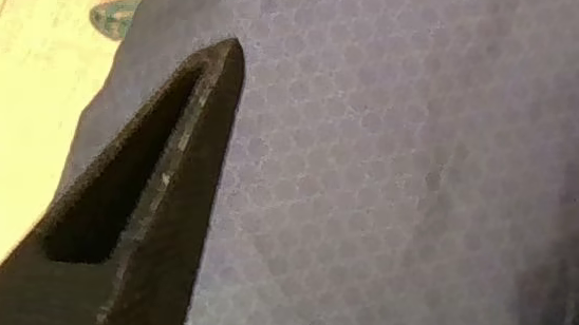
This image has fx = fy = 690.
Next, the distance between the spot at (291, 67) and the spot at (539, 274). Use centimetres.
10.1 centimetres
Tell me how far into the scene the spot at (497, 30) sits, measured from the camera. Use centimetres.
20.8 centimetres
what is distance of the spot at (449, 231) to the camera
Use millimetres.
210 millimetres
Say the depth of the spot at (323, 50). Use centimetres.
21.0 centimetres
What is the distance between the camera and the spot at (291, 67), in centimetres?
21.1 centimetres
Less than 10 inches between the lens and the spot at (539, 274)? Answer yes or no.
yes
